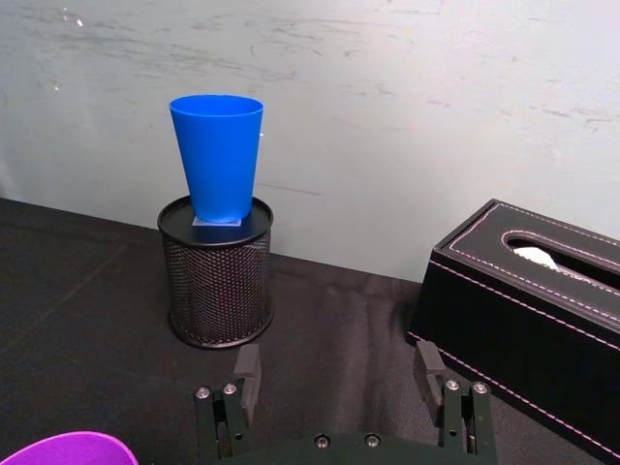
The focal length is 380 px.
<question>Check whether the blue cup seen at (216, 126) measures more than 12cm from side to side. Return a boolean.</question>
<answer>False</answer>
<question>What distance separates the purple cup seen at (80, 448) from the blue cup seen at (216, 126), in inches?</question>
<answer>About 7.3in apart.</answer>
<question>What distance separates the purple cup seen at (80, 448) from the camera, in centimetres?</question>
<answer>I'd estimate 18.0cm.</answer>
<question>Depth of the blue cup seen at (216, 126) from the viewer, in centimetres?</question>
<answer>Somewhere near 23.6cm.</answer>
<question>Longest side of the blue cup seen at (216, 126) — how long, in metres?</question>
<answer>It comes to about 0.094m.</answer>
